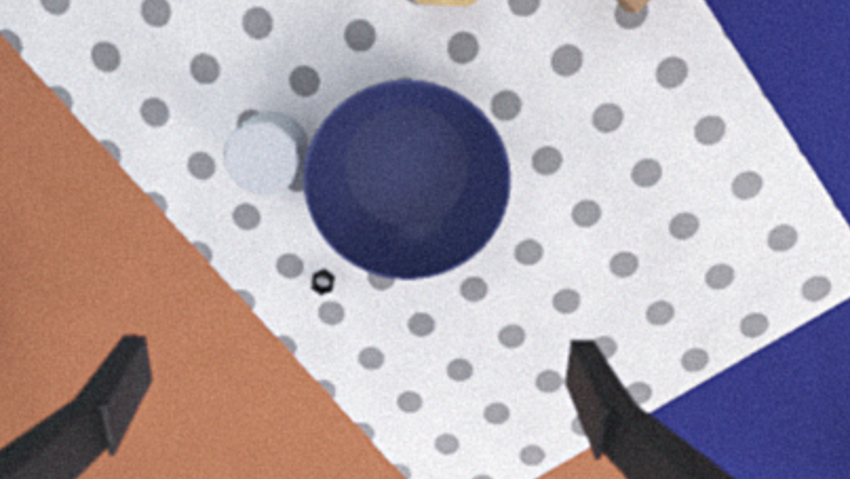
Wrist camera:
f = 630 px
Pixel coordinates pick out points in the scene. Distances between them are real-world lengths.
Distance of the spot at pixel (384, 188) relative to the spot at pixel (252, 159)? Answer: 9.3 cm.
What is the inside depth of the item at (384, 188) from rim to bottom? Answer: 4.2 cm.
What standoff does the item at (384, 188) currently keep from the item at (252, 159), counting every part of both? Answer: 0.5 cm.
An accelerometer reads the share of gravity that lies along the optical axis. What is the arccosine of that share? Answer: 21°.
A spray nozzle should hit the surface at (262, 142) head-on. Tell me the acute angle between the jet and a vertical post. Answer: 0°.
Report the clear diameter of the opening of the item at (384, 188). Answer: 12.2 cm.
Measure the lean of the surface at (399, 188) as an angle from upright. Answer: 90°.
